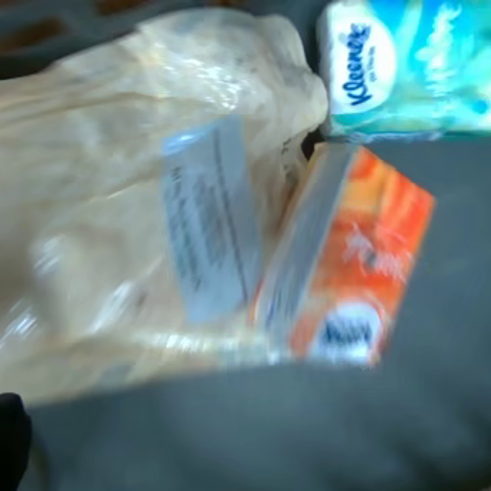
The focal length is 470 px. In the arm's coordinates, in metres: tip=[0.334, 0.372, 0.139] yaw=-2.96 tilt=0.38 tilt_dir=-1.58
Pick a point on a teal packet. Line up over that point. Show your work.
Teal packet: pixel (418, 54)
Spot straight below the gripper: (233, 327)
Offset right in the picture ~ 0.071 m
Offset up in the picture ~ 0.106 m
Picture right, in the arm's axes = (cos(yaw), sin(yaw)) = (cos(-2.96), sin(-2.96)) = (-0.984, -0.181)
Picture up, in the arm's axes = (-sin(yaw), cos(yaw)) = (0.181, -0.984)
Move = offset right * picture right + offset up * picture up = 0.071 * (-0.984, -0.181) + 0.106 * (0.181, -0.984) = (-0.051, -0.117) m
New position = tip + move = (0.334, 0.372) + (-0.051, -0.117) = (0.283, 0.255) m
Distance to move = sqrt((-0.051)**2 + (-0.117)**2) = 0.128 m
Lined up to begin with (within 0.02 m)? 0.128 >= 0.02, so no
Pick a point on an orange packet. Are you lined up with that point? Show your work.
Orange packet: pixel (358, 213)
Spot straight below the gripper: (233, 327)
Offset right in the picture ~ 0.045 m
Offset up in the picture ~ 0.045 m
Picture right, in the arm's axes = (cos(yaw), sin(yaw)) = (cos(-2.96), sin(-2.96)) = (-0.984, -0.181)
Picture up, in the arm's axes = (-sin(yaw), cos(yaw)) = (0.181, -0.984)
Move = offset right * picture right + offset up * picture up = 0.045 * (-0.984, -0.181) + 0.045 * (0.181, -0.984) = (-0.036, -0.052) m
New position = tip + move = (0.334, 0.372) + (-0.036, -0.052) = (0.298, 0.320) m
Distance to move = sqrt((-0.036)**2 + (-0.052)**2) = 0.063 m
Lined up (within 0.02 m)? 0.063 >= 0.02, so no
